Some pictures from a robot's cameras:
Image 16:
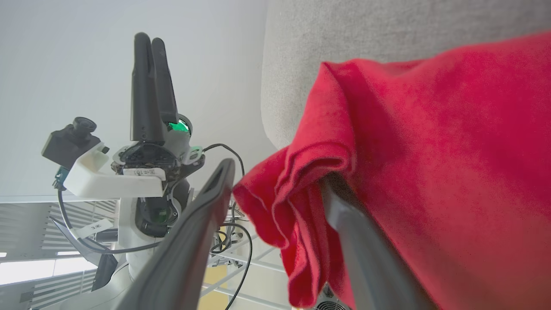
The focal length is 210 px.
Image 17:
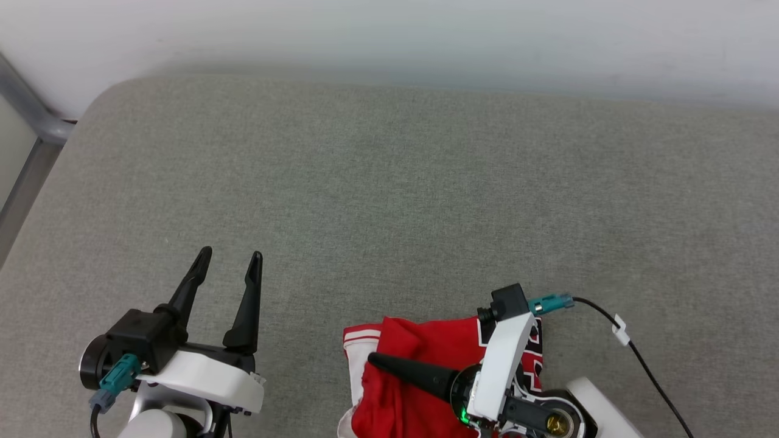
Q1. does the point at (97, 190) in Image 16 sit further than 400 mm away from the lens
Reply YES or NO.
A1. NO.

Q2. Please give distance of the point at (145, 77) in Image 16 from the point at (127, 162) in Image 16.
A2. Approximately 73 mm.

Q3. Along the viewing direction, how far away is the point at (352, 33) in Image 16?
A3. Approximately 148 mm.

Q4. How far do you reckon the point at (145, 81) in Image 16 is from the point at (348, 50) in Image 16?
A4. Approximately 159 mm.

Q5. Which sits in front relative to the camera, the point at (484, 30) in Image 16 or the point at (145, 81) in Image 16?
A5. The point at (484, 30) in Image 16.

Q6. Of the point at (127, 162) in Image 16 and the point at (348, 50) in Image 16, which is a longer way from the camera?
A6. The point at (127, 162) in Image 16.

